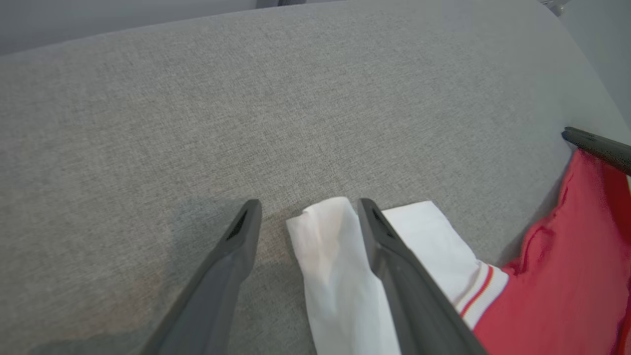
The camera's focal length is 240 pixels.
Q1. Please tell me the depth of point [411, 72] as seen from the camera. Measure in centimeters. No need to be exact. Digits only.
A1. 21

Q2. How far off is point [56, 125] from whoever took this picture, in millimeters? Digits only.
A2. 118

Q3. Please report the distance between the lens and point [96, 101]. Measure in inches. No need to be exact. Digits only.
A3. 5

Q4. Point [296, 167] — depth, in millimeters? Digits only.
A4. 156

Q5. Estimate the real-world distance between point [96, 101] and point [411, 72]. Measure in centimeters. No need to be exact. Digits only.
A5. 23

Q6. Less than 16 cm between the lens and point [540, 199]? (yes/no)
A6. No.

